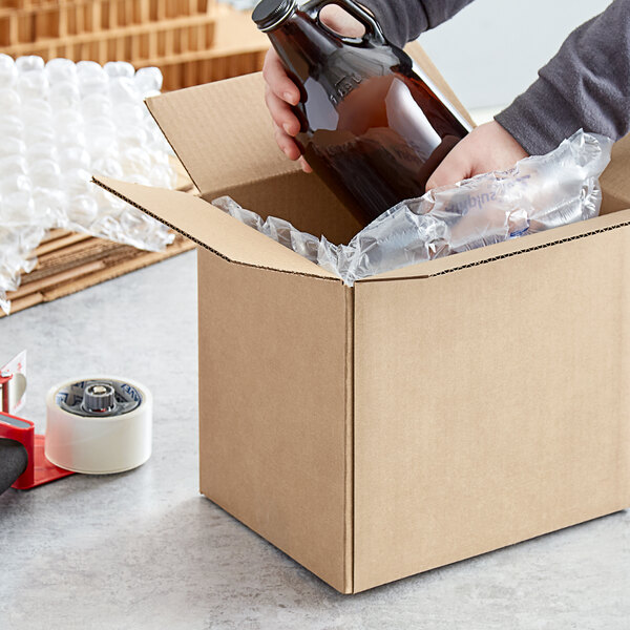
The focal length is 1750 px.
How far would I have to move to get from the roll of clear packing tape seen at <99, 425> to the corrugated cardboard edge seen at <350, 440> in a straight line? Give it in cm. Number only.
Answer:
32.4
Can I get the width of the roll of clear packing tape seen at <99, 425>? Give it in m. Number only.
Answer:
0.100
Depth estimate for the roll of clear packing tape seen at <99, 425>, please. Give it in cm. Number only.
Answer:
164.2
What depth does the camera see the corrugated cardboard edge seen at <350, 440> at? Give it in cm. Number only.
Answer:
141.5
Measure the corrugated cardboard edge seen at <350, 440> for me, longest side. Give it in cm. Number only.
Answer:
24.9
